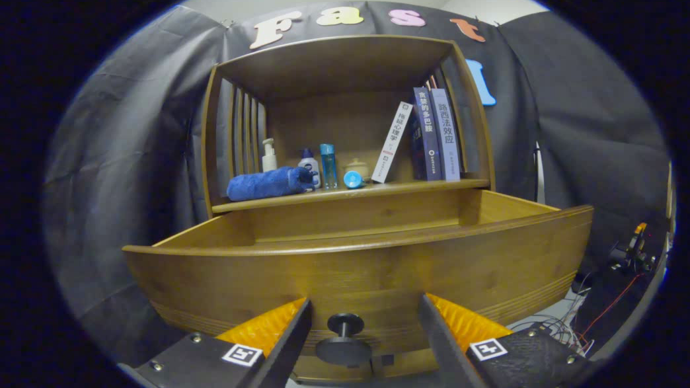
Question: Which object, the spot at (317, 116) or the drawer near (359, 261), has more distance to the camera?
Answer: The spot at (317, 116)

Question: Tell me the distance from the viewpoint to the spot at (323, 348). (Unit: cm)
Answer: 9.7cm

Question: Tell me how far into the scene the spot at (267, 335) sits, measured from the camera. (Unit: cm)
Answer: 8.2cm

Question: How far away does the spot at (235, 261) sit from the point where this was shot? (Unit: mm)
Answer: 134mm

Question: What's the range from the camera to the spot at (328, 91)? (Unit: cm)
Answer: 64.4cm

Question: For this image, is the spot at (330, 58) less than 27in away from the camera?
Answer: Yep

